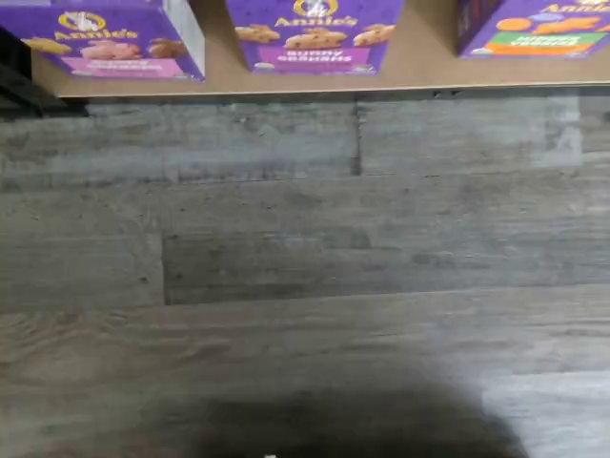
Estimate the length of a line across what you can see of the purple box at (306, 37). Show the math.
Physical size ≈ 13.4 cm
Opposite edges: (238, 37), (390, 37)
Size in pixels = 390 - 238 = 152 px
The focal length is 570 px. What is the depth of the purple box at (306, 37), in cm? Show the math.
Distance from the camera = focal length · physical size / size in pixels = 570 · 13.4 / 152 = 50.2 cm
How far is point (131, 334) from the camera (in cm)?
67.6
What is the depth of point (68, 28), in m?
0.458
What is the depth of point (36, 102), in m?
0.626
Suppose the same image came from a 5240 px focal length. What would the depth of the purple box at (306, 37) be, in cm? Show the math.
Distance from the camera = focal length · physical size / size in pixels = 5240 · 13.4 / 152 = 461.9 cm
